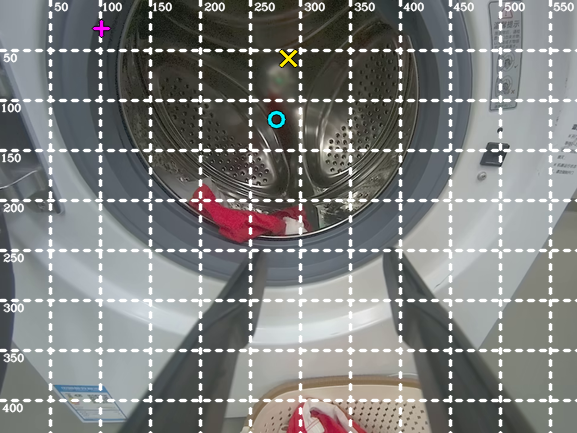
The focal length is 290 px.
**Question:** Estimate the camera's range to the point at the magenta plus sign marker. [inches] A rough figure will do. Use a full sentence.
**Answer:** The point at the magenta plus sign marker appears at a camera distance of 9 inches.

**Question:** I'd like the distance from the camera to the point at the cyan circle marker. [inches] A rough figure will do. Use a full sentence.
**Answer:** From where the picture was taken, the point at the cyan circle marker is about 23 inches away.

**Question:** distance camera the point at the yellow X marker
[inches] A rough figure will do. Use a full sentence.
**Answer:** The distance between the camera and the point at the yellow X marker comes out to 21 inches.

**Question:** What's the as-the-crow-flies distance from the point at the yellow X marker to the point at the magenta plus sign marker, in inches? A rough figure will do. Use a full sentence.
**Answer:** The point at the magenta plus sign marker lies at a distance from the point at the yellow X marker of about 14 inches.

